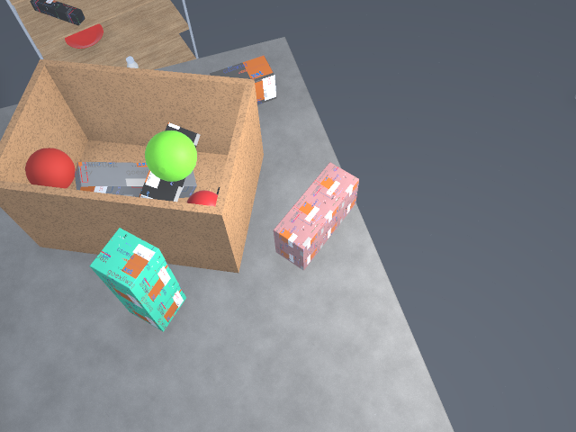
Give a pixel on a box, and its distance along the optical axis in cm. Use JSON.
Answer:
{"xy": [139, 278], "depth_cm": 79.2}

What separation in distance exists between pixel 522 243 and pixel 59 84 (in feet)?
5.242

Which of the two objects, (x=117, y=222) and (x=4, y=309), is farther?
(x=4, y=309)

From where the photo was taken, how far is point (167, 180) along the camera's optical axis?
90.9 centimetres

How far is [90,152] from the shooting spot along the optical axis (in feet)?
3.739

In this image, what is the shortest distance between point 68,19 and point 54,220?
1.343m

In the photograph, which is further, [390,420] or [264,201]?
[264,201]

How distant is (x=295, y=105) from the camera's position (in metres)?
1.183

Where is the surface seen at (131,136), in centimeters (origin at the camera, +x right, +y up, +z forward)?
(-31.3, 16.0, 111.8)

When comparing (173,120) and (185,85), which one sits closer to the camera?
(185,85)

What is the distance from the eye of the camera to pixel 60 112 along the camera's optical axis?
1.036 metres

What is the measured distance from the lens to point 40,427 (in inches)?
35.08

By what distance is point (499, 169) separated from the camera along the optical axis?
2109 millimetres

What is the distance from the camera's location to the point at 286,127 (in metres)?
1.157

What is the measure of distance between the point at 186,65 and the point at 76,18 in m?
0.968

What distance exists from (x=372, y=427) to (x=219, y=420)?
24.2 centimetres

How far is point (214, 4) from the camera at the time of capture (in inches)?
101.80

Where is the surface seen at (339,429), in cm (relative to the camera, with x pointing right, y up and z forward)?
(8.1, -33.5, 87.4)
